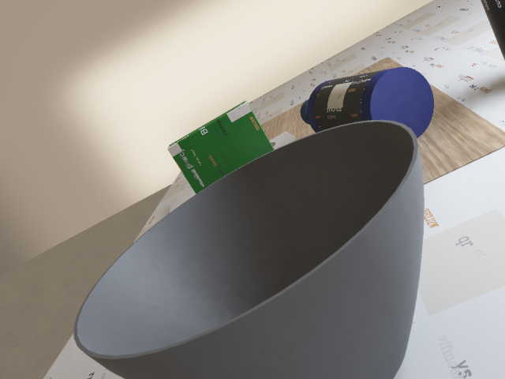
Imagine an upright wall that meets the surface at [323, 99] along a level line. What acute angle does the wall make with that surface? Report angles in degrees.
approximately 49°

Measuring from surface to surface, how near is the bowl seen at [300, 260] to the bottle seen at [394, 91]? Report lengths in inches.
approximately 6 inches

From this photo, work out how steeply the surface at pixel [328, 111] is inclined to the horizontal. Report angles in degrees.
approximately 64°

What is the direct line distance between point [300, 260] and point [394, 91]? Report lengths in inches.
approximately 8 inches

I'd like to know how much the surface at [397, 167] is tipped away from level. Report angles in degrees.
approximately 70°

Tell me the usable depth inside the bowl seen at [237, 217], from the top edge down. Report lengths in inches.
approximately 3 inches

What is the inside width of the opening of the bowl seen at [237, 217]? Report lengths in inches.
approximately 6 inches

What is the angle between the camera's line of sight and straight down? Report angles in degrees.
approximately 74°

